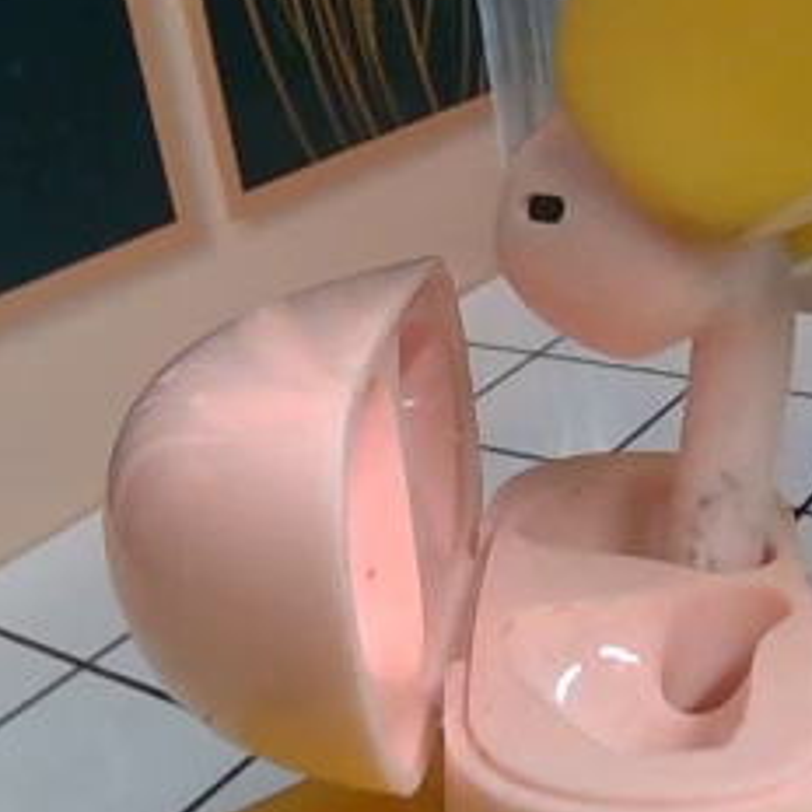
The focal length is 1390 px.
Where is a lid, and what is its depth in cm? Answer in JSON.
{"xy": [295, 498], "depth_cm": 7.1}
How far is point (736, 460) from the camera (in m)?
0.083
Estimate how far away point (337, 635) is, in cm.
7.0
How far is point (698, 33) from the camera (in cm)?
6.9
